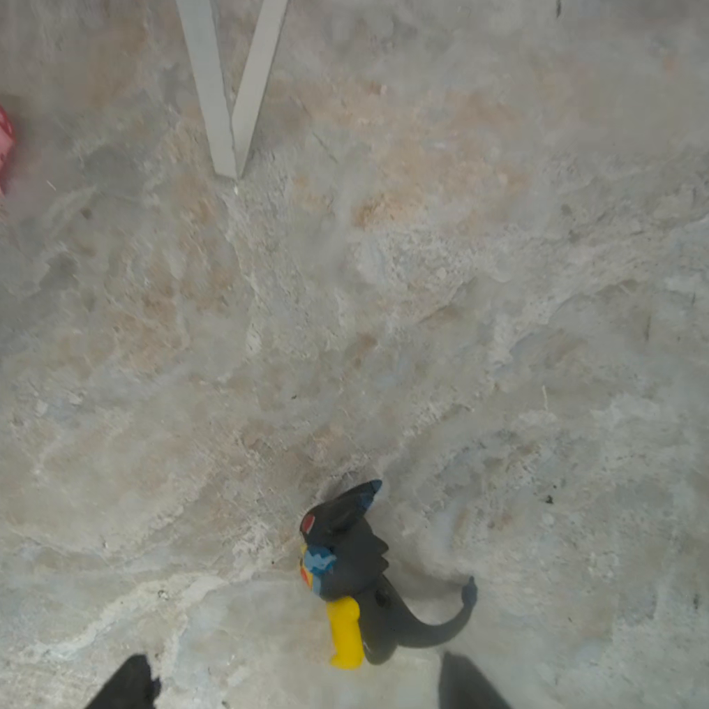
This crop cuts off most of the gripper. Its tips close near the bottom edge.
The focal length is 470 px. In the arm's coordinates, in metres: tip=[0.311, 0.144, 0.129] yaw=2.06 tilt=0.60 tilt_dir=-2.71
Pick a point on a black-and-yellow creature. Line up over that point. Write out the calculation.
Black-and-yellow creature: pixel (347, 574)
Going straight down, the gripper lands at: (295, 572)
Offset right in the image ≈ 0.019 m
Offset up in the image ≈ 0.006 m
Image right, in the arm's axes = (cos(yaw), sin(yaw)) = (cos(2.06), sin(2.06)) = (-0.470, 0.883)
Image up, in the arm's axes = (-sin(yaw), cos(yaw)) = (-0.883, -0.470)
Move = offset right · image right + offset up · image up = 0.019 · (-0.470, 0.883) + 0.006 · (-0.883, -0.470) = (-0.014, 0.014) m
Target = tip + move = (0.311, 0.144) + (-0.014, 0.014) = (0.297, 0.158) m
Length of the move = √((-0.014)² + 0.014²) = 0.01980 m
Lined up before the move (within 0.02 m)? 0.01980 < 0.02, so yes
